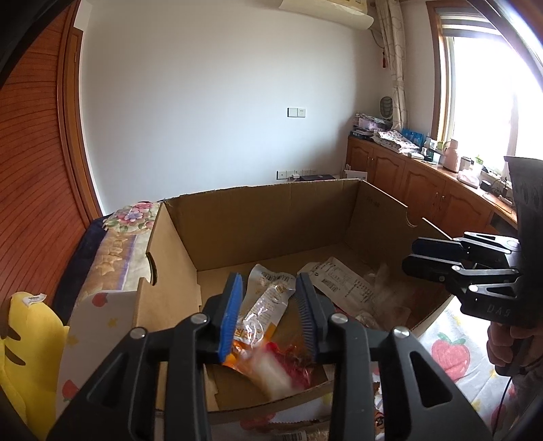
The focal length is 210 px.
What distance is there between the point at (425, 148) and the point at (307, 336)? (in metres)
around 1.852 metres
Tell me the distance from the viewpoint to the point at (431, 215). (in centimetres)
around 114.3 centimetres
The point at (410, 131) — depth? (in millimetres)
around 1414 millimetres
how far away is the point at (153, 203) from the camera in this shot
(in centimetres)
around 99.4 centimetres
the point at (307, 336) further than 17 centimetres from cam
no
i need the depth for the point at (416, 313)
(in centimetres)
around 21.5 centimetres
